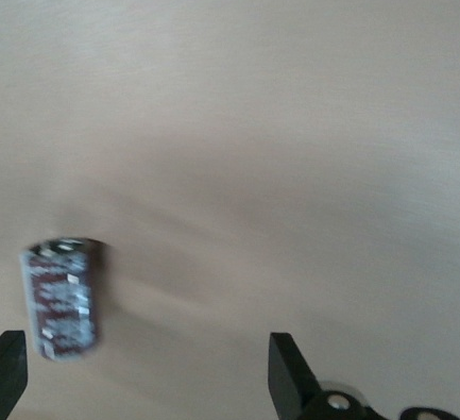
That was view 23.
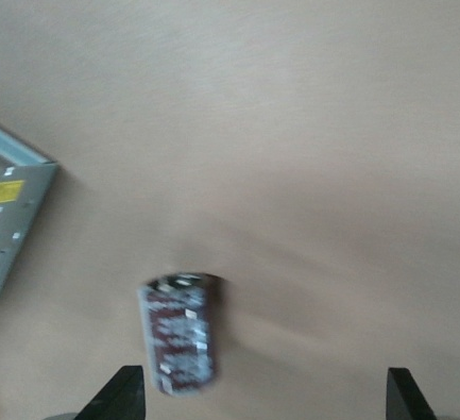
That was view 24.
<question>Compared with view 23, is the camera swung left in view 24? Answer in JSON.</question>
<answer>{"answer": "yes"}</answer>
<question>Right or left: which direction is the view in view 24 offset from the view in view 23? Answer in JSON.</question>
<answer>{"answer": "left"}</answer>
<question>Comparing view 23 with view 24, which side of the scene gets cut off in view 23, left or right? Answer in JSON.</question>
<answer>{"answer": "left"}</answer>
